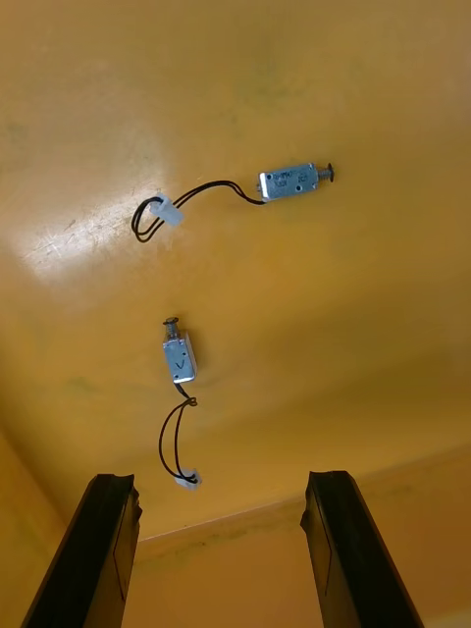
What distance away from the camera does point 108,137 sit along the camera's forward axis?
0.150 metres

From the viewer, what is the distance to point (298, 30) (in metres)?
0.137

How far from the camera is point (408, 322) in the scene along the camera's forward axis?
167mm

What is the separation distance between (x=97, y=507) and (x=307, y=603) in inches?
4.78

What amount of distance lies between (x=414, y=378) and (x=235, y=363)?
82mm

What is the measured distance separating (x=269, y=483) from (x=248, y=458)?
0.060 ft

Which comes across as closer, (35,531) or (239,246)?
(239,246)

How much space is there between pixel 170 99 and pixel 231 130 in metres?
0.026

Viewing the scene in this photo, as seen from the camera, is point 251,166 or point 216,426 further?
point 216,426

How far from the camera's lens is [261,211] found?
0.513ft

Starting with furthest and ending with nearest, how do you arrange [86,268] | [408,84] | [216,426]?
[216,426] → [86,268] → [408,84]

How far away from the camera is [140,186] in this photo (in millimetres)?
155

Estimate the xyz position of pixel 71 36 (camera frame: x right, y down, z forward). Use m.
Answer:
(-0.057, -0.099, 0.140)

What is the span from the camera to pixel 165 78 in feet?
0.470

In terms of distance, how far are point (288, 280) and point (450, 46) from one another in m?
0.102

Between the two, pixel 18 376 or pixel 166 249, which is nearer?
pixel 166 249

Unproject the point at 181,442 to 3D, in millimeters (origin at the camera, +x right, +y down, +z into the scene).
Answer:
(-22, 68, 192)

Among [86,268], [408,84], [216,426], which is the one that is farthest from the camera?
[216,426]

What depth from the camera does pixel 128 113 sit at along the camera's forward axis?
0.147 meters

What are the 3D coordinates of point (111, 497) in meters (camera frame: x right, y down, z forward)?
(-0.027, 0.045, 0.089)

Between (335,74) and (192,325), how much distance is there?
11.3 cm

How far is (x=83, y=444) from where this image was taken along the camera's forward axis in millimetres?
195

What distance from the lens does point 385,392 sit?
0.178 m
